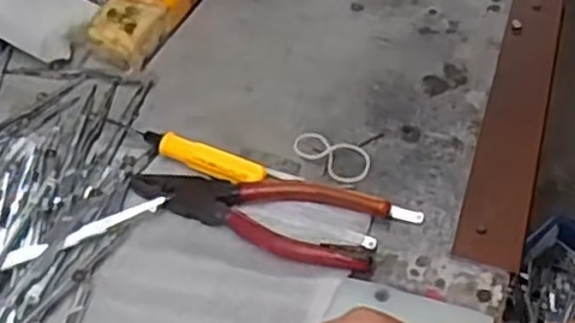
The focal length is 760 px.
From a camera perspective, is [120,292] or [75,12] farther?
[75,12]

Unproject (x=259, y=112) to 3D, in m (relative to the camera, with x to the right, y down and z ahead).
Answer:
(-0.017, -0.033, 0.513)

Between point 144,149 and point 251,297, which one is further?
point 144,149

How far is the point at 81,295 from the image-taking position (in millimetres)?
422

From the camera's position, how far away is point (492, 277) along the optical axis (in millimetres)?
414

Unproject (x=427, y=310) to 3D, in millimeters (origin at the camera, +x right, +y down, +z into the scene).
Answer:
(74, 77, 403)

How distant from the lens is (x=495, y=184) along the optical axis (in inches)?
17.76

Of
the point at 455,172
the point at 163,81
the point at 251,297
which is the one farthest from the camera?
the point at 163,81

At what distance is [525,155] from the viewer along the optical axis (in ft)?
1.516

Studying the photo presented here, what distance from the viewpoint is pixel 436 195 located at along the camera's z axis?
45.3 cm

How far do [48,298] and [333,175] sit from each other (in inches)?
6.61

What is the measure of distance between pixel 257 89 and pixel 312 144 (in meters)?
0.064

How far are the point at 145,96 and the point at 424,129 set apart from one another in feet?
0.609

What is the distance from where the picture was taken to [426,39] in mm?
541

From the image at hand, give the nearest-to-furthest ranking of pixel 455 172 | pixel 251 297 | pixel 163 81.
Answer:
pixel 251 297, pixel 455 172, pixel 163 81

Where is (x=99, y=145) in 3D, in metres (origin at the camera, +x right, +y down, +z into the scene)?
(-0.118, -0.011, 0.503)

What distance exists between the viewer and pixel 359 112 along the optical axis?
502mm

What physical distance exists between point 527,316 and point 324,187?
646mm

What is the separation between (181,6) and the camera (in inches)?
22.11

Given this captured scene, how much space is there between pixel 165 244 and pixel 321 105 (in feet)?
0.457

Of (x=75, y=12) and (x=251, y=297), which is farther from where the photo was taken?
(x=75, y=12)

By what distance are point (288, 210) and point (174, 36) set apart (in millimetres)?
186

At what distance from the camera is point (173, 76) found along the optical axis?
0.534 metres
